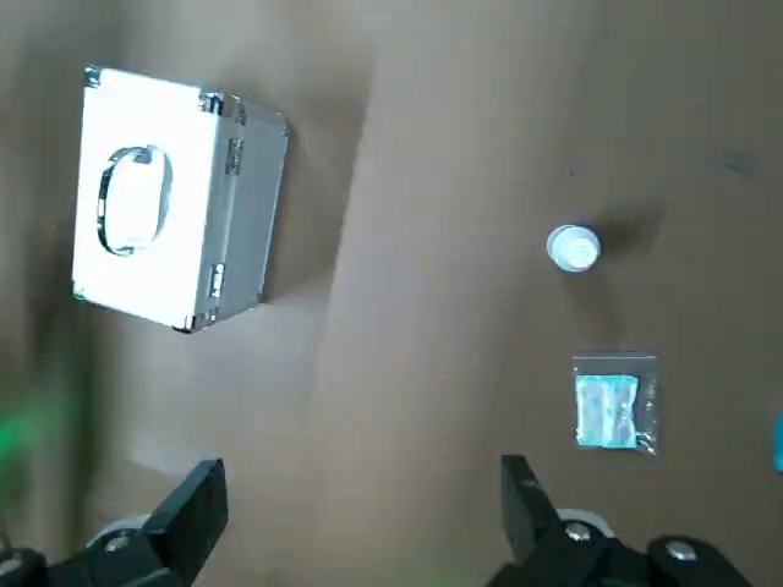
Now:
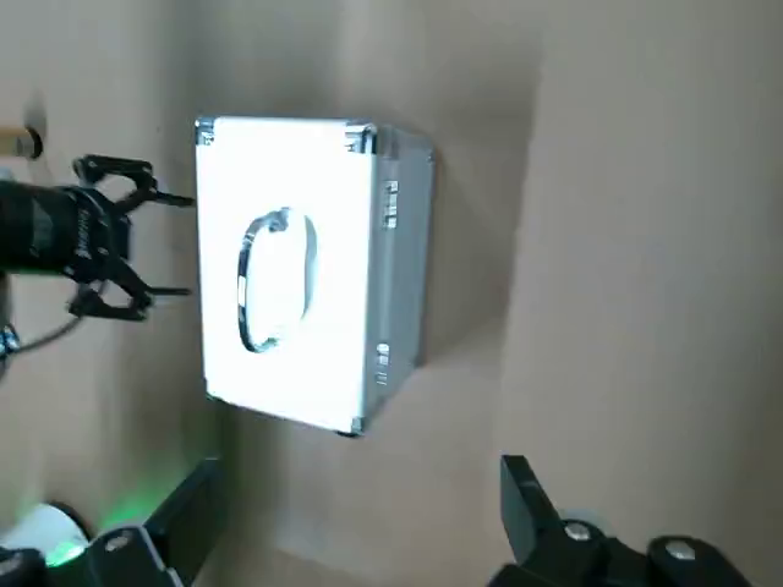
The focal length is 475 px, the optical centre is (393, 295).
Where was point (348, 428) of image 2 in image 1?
[182, 325]
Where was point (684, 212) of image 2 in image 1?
[461, 198]
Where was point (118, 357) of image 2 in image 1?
[1, 275]
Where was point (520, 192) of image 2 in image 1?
[351, 169]
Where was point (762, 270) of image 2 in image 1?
[508, 247]
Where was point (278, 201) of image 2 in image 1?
[143, 137]
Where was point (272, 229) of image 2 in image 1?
[136, 160]
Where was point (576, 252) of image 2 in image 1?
[388, 220]
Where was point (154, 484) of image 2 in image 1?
[24, 398]
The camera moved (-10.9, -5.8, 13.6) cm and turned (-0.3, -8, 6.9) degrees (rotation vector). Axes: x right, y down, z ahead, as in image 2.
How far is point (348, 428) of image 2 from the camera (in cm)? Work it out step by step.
Match in image 1: (182, 325)
Lens distortion: small
Corrected for the turn = (182, 325) rotated by (0.3, 8, -6.9) degrees = (262, 341)
Disparity in y = 341 - 428 = -87 px
Pixels from centre = 341 - 295 = 46 px
Depth = (focal length * move down - pixels from centre * move ahead) / disparity = (475 * (-5.8) - 46 * 13.6) / (-87) = (-2755 - 625.6) / (-87) = -3380.6 / (-87) = 38.9 cm
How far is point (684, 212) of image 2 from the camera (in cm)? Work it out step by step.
Match in image 1: (461, 198)
Lens distortion: small
Corrected for the turn = (461, 198) rotated by (0.3, 8, -6.9) degrees = (518, 181)
Disparity in x = 518 - 684 = -166 px
Pixels from centre = 518 - 393 = 125 px
Depth = (focal length * move right - pixels from centre * move ahead) / disparity = (475 * (-10.9) - 125 * 13.6) / (-166) = (-5177.5 - 1700) / (-166) = -6877.5 / (-166) = 41.4 cm
